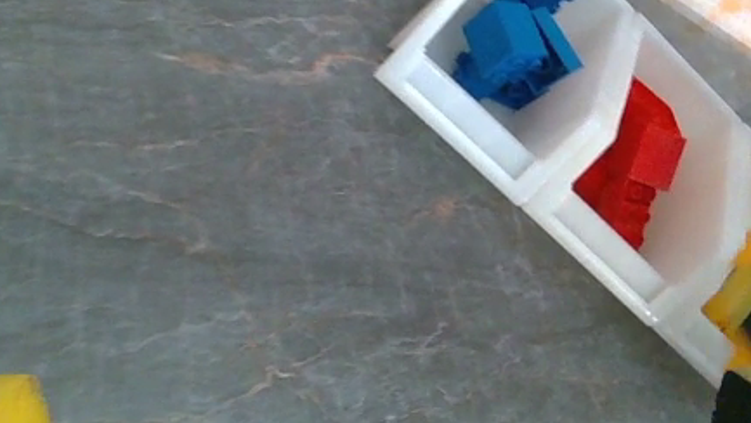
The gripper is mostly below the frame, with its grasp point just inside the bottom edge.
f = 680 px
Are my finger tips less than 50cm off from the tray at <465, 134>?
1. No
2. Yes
2
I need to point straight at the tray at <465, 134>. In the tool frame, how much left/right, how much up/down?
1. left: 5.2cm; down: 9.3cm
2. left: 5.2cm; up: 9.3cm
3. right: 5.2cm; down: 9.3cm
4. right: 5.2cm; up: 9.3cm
3
